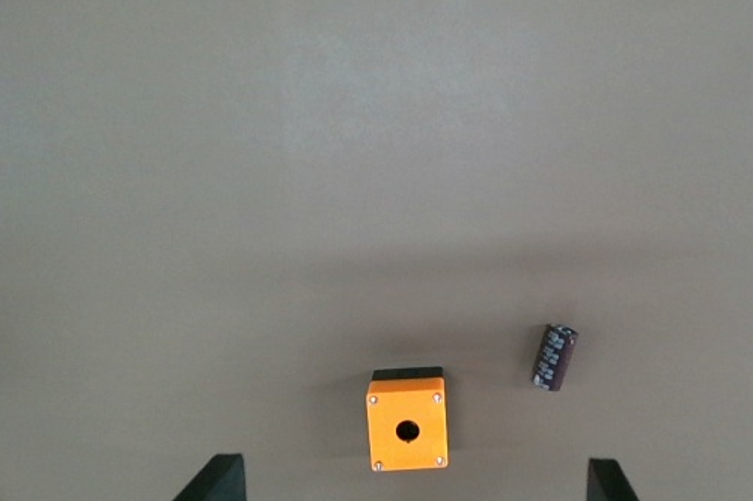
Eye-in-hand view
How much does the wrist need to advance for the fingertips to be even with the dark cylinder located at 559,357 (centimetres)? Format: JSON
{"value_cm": 40.0}
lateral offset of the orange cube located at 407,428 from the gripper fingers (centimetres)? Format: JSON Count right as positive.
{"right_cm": -3.5}
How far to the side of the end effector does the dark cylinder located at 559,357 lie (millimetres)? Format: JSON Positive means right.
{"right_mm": 112}
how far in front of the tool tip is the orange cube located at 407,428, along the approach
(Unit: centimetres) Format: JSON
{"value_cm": 36.9}
